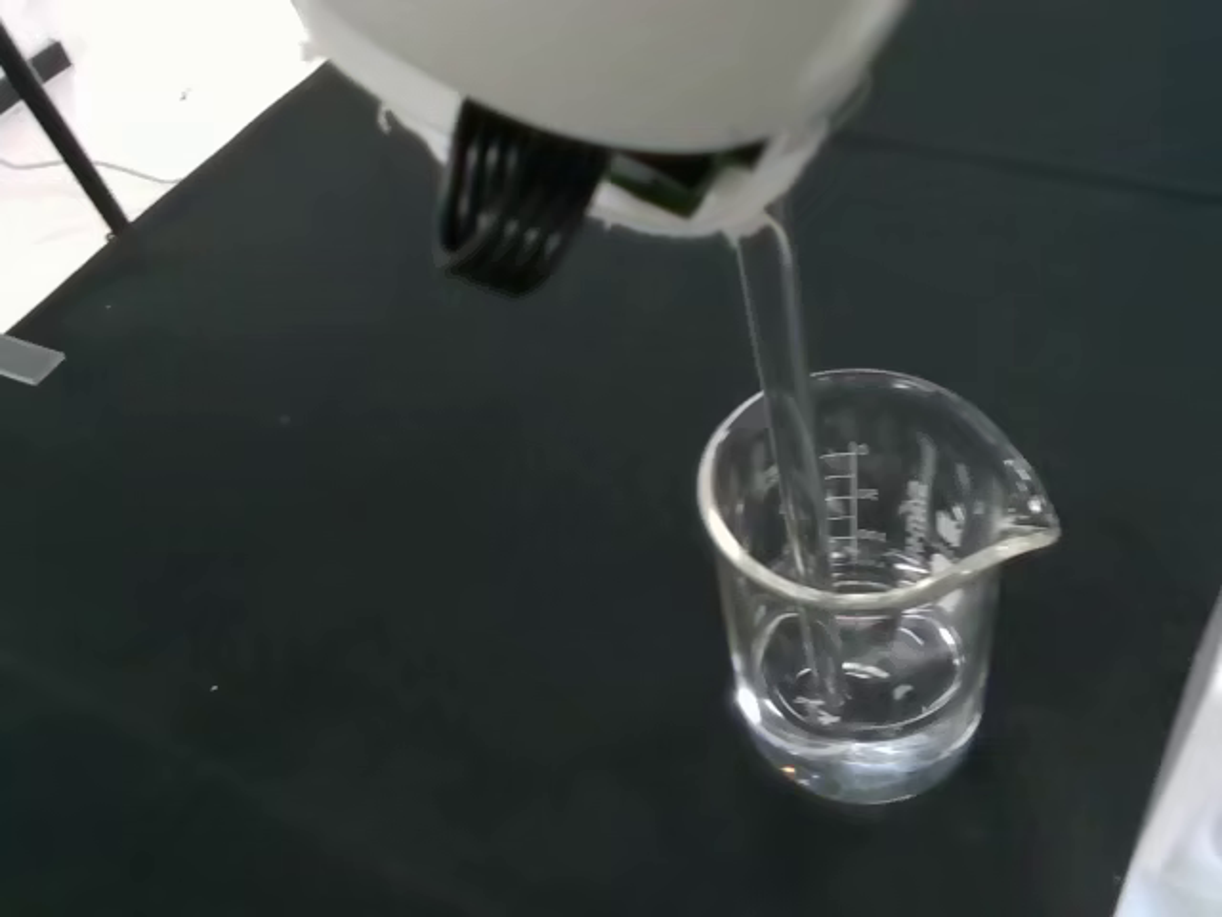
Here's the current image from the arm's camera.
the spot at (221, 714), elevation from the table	0.0 in
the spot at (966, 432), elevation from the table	3.5 in
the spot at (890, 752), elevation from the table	1.1 in
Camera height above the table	11.3 in
